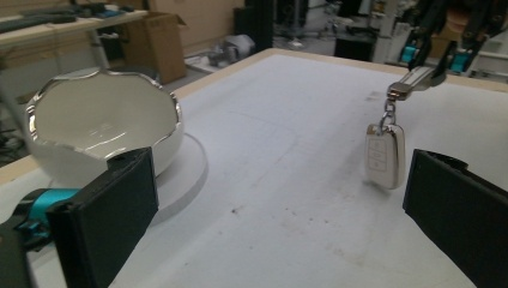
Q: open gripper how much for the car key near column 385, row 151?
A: about 3.6 cm
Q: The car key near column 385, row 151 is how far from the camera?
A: about 24.9 cm
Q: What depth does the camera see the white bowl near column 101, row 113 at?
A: about 28.2 cm
